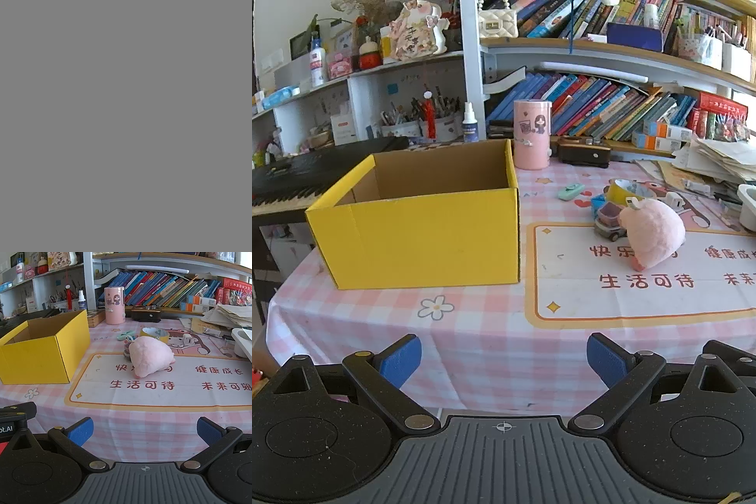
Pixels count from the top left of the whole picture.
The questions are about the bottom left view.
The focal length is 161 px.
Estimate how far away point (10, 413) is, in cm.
9.3
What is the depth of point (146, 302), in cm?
75.8
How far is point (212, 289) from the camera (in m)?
0.673
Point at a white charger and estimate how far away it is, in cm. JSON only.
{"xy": [188, 338], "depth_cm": 48.2}
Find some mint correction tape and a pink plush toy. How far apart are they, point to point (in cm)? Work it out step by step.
Mint correction tape: at (125, 335), depth ≈ 51.3 cm
Pink plush toy: at (148, 359), depth ≈ 30.5 cm
Offset in the image plane ≈ 12.9 cm
Depth offset = 51.3 − 30.5 = 20.8 cm
Straight-line distance = √(offset in the image plane² + depth offset²) = √(12.9² + 20.8²) = 24.5 cm
